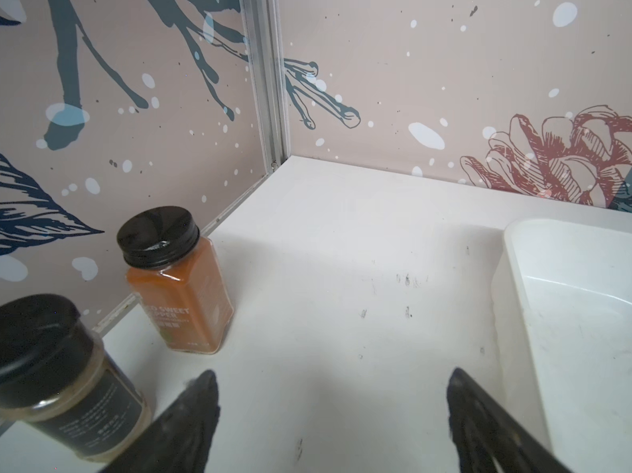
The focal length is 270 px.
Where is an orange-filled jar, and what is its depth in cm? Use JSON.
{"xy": [174, 278], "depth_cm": 16.5}
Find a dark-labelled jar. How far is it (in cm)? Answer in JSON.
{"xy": [28, 357], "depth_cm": 10.7}
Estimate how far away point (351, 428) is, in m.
0.178
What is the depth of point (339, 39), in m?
0.411
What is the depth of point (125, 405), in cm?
15.6
